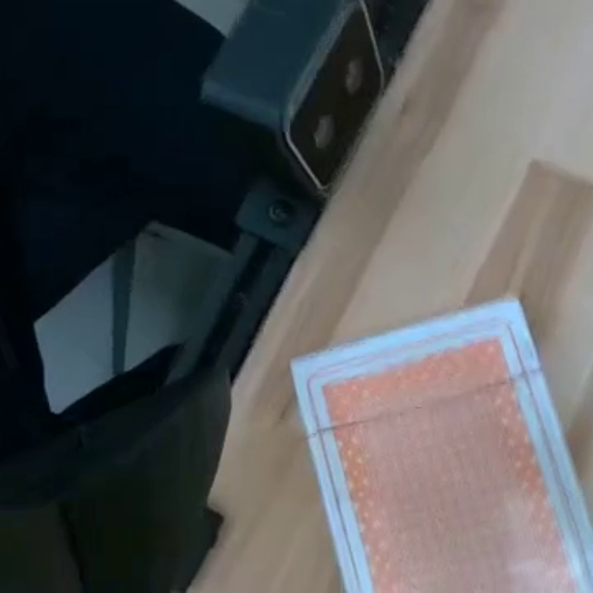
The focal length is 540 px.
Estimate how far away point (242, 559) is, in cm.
16.5
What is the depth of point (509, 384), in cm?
14.5
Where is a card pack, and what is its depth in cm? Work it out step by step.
Pixel: (443, 453)
Edges: (324, 511), (564, 443)
Size in pixels = sqrt((564 - 324)^2 + (511 - 443)^2) = 249 px
Real size: about 6.7 cm
Distance from the camera = focal length * real size / size in pixels = 540 * 6.7 / 249 = 14.5 cm
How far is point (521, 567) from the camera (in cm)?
13.9
